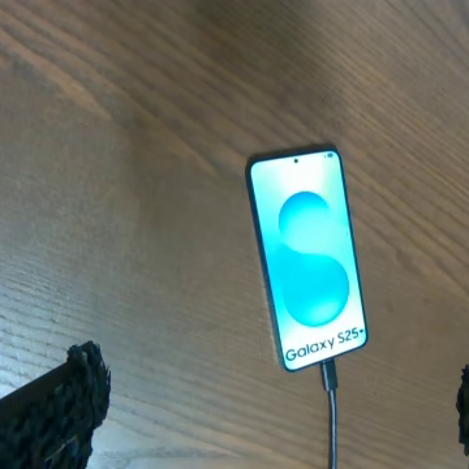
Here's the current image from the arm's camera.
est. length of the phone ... 15.8 centimeters
